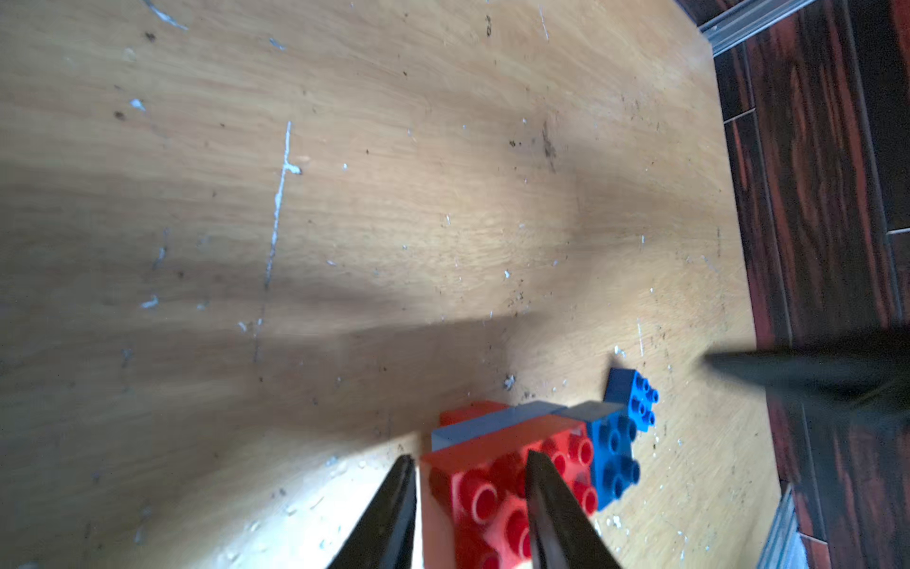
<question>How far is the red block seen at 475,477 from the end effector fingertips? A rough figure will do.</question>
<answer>1 cm, roughly.</answer>
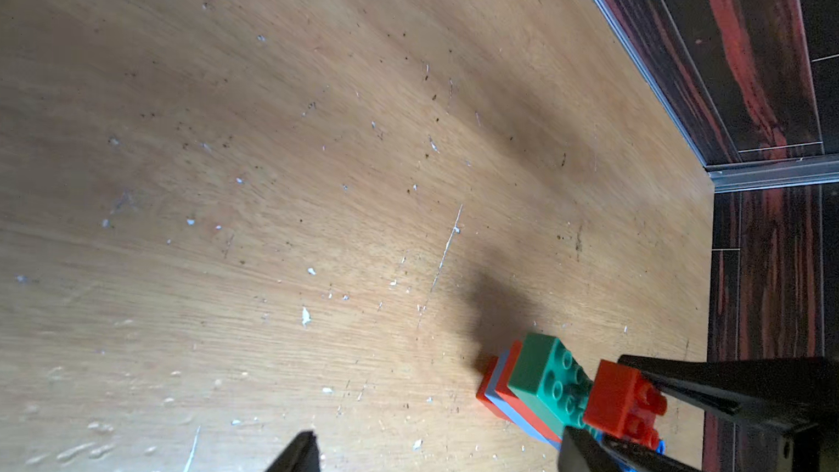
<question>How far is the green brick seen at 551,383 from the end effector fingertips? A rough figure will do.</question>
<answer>12 cm, roughly.</answer>
